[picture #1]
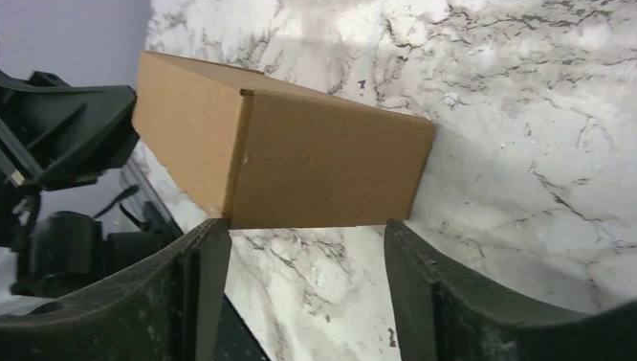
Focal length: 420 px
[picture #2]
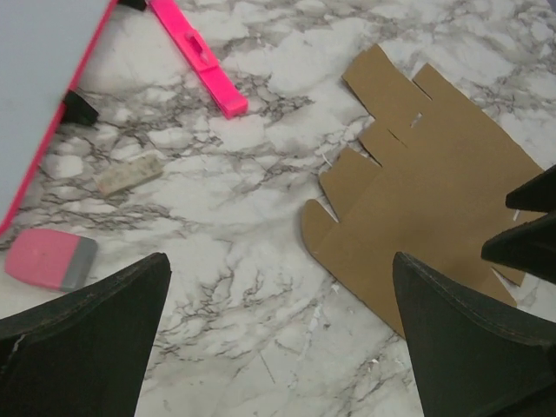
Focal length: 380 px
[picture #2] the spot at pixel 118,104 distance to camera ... 36.4 centimeters.
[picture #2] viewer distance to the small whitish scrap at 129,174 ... 33.1 centimeters.
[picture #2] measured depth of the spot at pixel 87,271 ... 30.4 centimeters.
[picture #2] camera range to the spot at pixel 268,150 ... 39.1 centimeters.
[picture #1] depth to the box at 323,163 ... 16.2 centimeters.
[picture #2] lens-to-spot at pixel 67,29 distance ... 32.7 centimeters.
